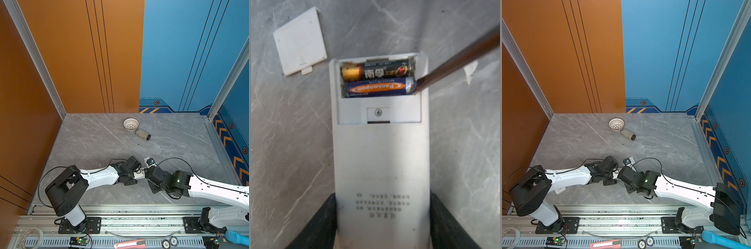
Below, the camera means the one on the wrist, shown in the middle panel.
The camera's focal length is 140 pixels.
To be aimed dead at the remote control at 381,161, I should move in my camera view up.
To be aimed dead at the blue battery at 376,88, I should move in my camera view up.
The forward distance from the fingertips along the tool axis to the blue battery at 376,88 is 2.3 centimeters.
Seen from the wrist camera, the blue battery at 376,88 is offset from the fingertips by 0.3 centimeters to the left.
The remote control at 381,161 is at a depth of 8.1 centimeters.
